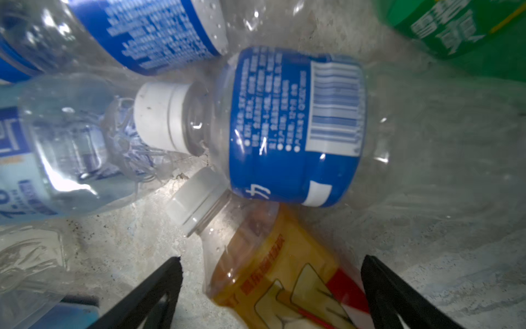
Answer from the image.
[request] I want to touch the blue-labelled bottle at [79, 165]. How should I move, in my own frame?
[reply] left by 74 mm; up by 54 mm; forward by 3 mm
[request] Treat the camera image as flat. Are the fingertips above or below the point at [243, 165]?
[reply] below
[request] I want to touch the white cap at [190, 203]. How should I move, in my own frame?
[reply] left by 35 mm; up by 33 mm; forward by 6 mm
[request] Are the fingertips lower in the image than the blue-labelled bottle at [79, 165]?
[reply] yes
